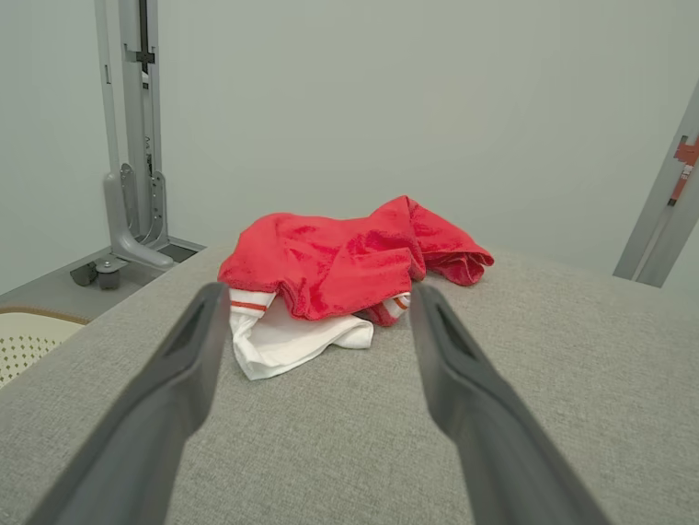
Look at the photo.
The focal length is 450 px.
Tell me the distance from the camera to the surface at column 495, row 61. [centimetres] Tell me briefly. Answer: Around 75.4 centimetres.
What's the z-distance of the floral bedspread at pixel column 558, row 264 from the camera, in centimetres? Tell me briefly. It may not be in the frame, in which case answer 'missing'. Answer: missing
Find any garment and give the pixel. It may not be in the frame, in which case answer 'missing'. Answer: column 342, row 266
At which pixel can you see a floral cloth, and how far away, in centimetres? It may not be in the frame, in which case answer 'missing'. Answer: missing
